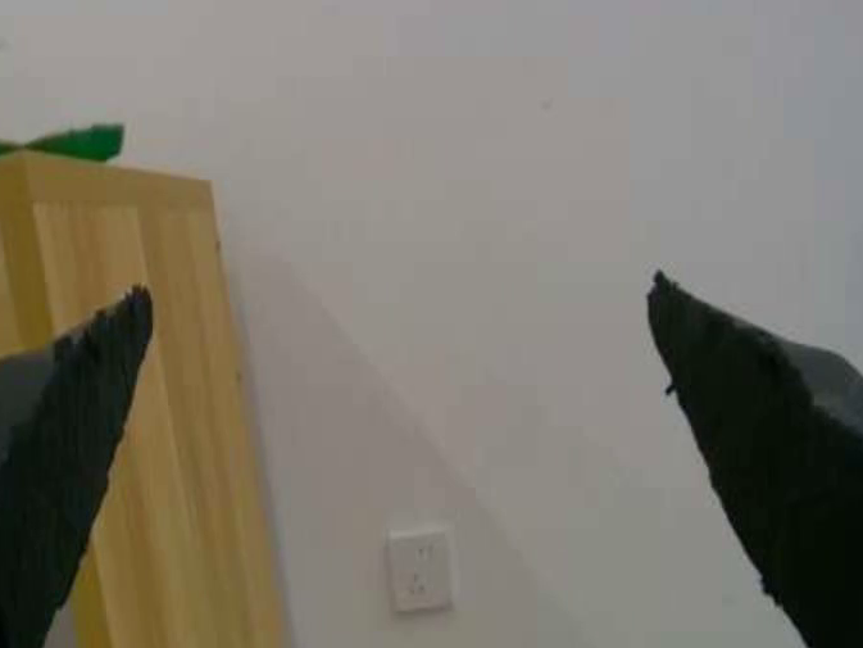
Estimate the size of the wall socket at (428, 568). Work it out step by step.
Actual size ≈ 8.8 cm
Edge pixels: (389, 571), (453, 567)
Apparent size = sqrt((453 - 389)^2 + (571 - 567)^2) = 64 px
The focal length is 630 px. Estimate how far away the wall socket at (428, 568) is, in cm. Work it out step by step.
Depth = focal length * actual size / apparent size = 630 * 8.8 / 64 = 86.6 cm
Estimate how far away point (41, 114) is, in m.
0.854
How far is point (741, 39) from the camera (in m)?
0.760
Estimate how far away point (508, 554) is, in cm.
85.3
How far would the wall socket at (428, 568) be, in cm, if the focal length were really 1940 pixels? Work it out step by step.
Depth = focal length * actual size / apparent size = 1940 * 8.8 / 64 = 266.8 cm
